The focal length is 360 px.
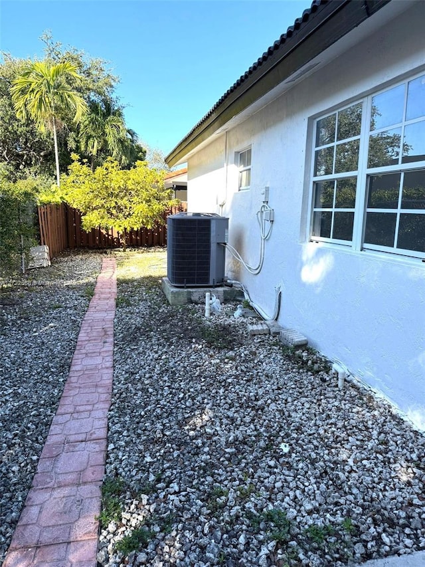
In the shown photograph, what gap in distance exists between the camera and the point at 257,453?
2693mm

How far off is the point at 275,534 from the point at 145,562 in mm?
719

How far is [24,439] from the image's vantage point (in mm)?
2869

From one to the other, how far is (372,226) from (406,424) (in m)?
1.81

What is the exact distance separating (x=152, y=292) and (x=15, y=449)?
16.0 feet

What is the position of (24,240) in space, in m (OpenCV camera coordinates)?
(-4.42, -1.00, 8.46)

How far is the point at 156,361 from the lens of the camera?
169 inches

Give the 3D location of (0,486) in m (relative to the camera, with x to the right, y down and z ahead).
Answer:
(-1.41, 1.35, 2.40)

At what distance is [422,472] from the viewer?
244cm

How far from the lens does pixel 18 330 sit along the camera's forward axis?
529 centimetres

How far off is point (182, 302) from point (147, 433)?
376cm

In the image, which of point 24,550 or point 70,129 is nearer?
point 24,550

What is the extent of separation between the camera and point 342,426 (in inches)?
118

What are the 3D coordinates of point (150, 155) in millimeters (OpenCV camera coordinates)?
(-9420, -19445, 54656)

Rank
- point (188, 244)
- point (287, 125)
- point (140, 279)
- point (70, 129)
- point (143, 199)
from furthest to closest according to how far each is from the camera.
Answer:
point (70, 129) → point (143, 199) → point (140, 279) → point (188, 244) → point (287, 125)

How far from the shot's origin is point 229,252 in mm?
8094

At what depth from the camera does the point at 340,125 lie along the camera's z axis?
400 centimetres

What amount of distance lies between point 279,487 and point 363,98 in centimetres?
357

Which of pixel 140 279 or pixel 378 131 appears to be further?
pixel 140 279

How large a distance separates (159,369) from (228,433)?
1401 millimetres

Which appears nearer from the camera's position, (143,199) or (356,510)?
(356,510)

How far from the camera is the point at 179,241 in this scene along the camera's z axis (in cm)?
657

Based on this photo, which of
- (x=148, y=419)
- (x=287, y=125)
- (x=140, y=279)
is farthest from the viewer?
(x=140, y=279)
